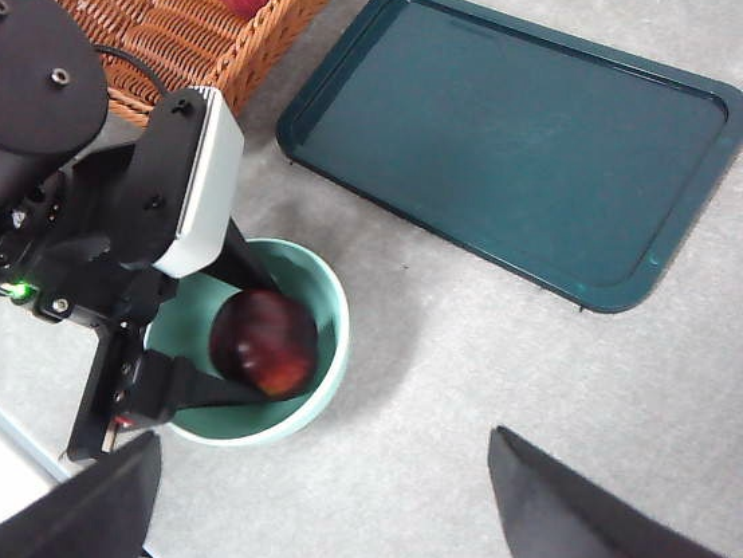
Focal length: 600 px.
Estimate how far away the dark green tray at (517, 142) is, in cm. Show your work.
Physical size ≈ 27.0 cm
Edge pixels: (339, 39), (698, 216)
Size in the image = √((698 − 339)² + (216 − 39)²) = 400 px
Distance from the camera = focal length × physical size / size in the image = 600 × 27.0 / 400 = 40.5 cm
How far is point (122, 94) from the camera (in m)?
0.406
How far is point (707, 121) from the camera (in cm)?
36.0
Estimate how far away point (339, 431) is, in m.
0.351
